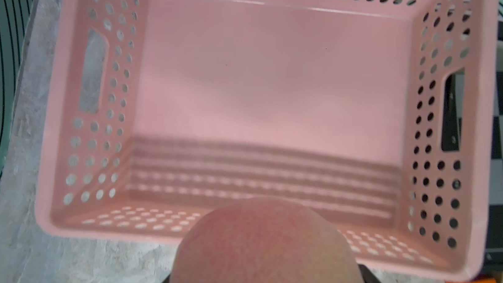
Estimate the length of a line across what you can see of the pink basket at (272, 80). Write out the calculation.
Real size ≈ 33.9 cm
Opposite edges: (52, 77), (491, 126)
Size in the image = sqrt((491 - 52)^2 + (126 - 77)^2) = 442 px
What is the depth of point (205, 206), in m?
0.235
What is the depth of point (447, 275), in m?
0.153
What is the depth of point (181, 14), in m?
0.244
